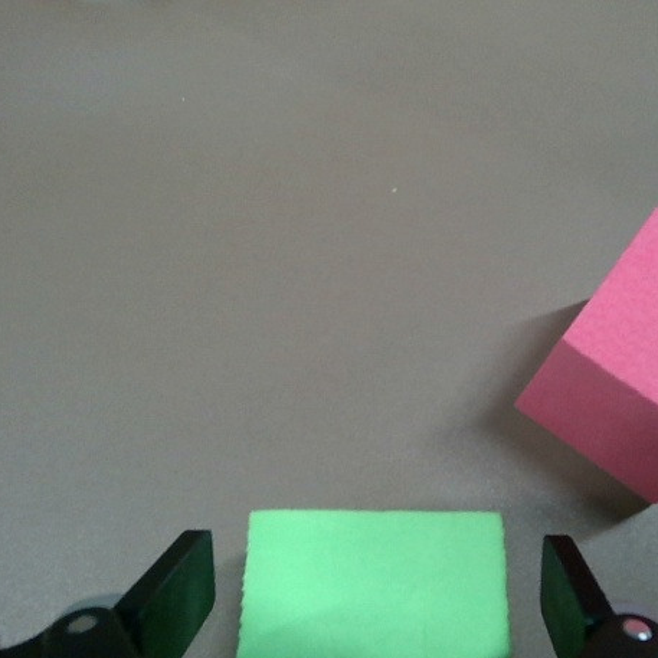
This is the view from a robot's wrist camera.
gap fingertips the green block @ (366,601):
4.2 cm.
